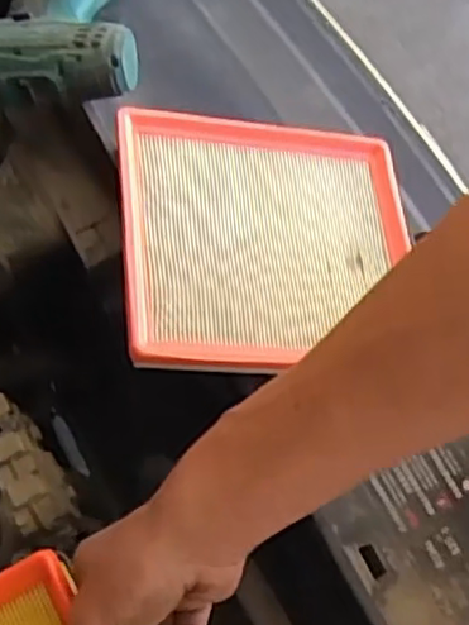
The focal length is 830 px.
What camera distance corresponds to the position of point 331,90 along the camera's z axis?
70.7cm

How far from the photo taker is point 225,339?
0.53m

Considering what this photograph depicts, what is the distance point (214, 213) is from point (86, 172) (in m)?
0.12

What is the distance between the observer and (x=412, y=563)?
53.0 centimetres

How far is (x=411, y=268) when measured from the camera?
0.37m

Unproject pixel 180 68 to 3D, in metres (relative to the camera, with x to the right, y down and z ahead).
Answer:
(-0.043, -0.188, 0.672)

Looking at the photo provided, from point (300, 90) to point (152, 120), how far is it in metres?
0.16

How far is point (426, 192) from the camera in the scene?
2.166 ft

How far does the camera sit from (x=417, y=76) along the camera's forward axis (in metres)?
1.57

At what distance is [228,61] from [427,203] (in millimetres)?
198

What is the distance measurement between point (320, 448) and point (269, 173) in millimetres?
288

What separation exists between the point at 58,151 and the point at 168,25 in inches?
5.58

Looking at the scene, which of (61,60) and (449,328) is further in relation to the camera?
(61,60)

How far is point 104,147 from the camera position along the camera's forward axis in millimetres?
620

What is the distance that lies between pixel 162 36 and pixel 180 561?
17.51 inches

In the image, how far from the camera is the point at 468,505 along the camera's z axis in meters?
0.55

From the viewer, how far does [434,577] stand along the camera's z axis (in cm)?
53.0

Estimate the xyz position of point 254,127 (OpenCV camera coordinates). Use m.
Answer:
(0.014, -0.130, 0.609)

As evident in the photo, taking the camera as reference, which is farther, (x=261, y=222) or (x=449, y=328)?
(x=261, y=222)

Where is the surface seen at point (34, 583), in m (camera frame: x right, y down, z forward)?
(-0.122, 0.165, 0.487)
